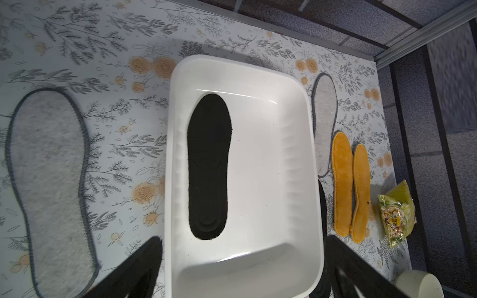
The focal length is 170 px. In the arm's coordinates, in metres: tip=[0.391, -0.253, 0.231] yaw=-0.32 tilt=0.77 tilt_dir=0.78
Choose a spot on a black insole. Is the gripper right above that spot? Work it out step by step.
Black insole: pixel (209, 129)
Going straight down, the gripper lands at: (193, 205)
Gap right in the picture ~ 0.021 m
Gap up in the picture ~ 0.119 m
Picture right, in the arm's axes = (cos(yaw), sin(yaw)) = (cos(-0.32), sin(-0.32)) = (0.949, -0.315)
Picture up, in the arm's axes = (-sin(yaw), cos(yaw)) = (0.315, 0.949)
Move = gap right * picture right + gap up * picture up = 0.021 * (0.949, -0.315) + 0.119 * (0.315, 0.949) = (0.057, 0.106) m
New position = tip + move = (0.391, -0.253) + (0.057, 0.106) = (0.448, -0.147) m
Distance to move = sqrt(0.057**2 + 0.106**2) = 0.120 m
Lined up (within 0.02 m)? 0.120 >= 0.02, so no
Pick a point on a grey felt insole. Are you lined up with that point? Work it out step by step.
Grey felt insole: pixel (323, 96)
Going straight down, the gripper lands at: (193, 205)
Gap right in the picture ~ 0.314 m
Gap up in the picture ~ 0.238 m
Picture right, in the arm's axes = (cos(yaw), sin(yaw)) = (cos(-0.32), sin(-0.32)) = (0.949, -0.315)
Picture up, in the arm's axes = (-sin(yaw), cos(yaw)) = (0.315, 0.949)
Move = gap right * picture right + gap up * picture up = 0.314 * (0.949, -0.315) + 0.238 * (0.315, 0.949) = (0.373, 0.127) m
New position = tip + move = (0.391, -0.253) + (0.373, 0.127) = (0.764, -0.126) m
Distance to move = sqrt(0.373**2 + 0.127**2) = 0.394 m
Lined up (within 0.02 m)? 0.394 >= 0.02, so no
